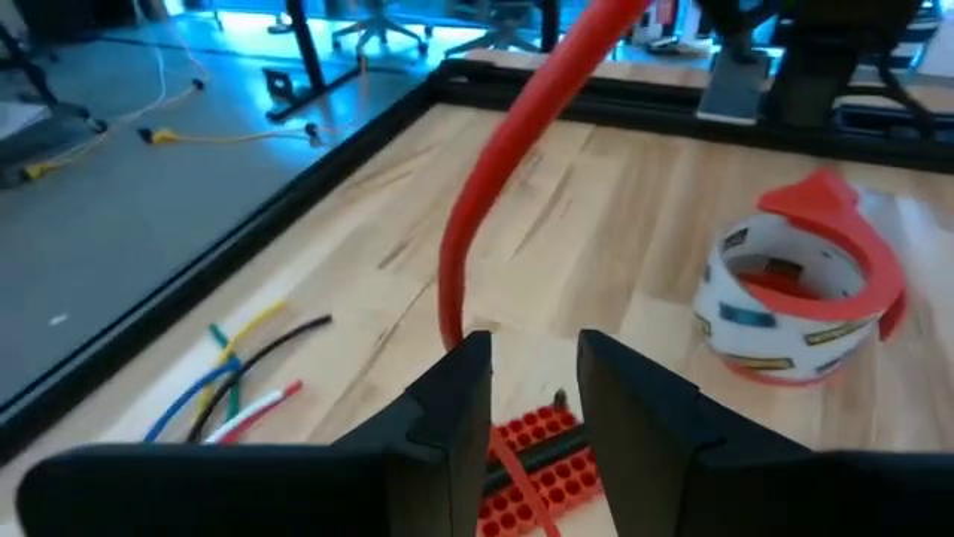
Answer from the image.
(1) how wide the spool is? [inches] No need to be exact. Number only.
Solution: 4
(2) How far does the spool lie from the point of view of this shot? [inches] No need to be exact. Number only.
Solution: 11
